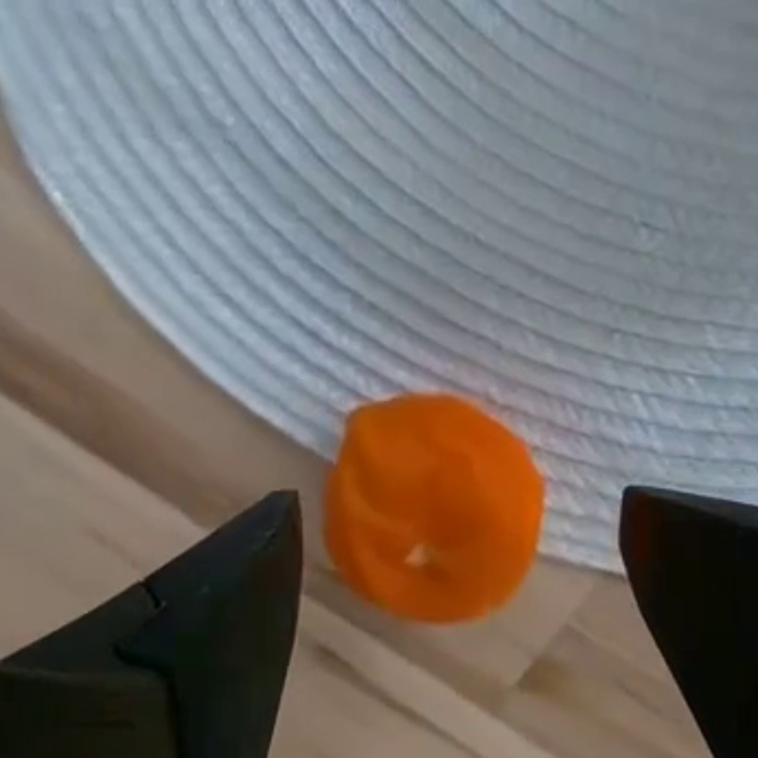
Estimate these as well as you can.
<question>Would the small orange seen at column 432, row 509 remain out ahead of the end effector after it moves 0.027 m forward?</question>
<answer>No</answer>
